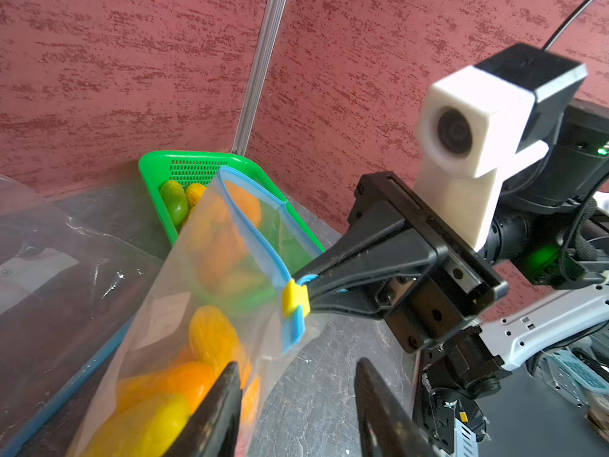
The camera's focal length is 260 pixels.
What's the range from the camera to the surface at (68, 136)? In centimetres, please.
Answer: The depth is 44.3 centimetres.
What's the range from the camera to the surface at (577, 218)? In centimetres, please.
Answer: The depth is 18.3 centimetres.
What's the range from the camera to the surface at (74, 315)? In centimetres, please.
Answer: The depth is 34.5 centimetres.
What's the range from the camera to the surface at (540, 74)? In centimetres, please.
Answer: The depth is 9.2 centimetres.
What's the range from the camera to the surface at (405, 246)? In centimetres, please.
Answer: The depth is 14.1 centimetres.
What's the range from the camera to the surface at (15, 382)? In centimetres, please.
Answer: The depth is 27.7 centimetres.
